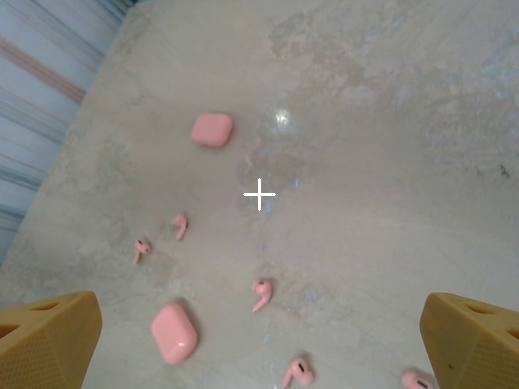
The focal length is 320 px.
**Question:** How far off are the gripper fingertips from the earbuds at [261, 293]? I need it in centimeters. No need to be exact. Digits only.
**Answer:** 23

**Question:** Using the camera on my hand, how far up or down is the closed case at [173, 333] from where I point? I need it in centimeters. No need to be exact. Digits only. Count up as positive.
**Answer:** -21

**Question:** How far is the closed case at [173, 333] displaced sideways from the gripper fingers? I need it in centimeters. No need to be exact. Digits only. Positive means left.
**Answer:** +9

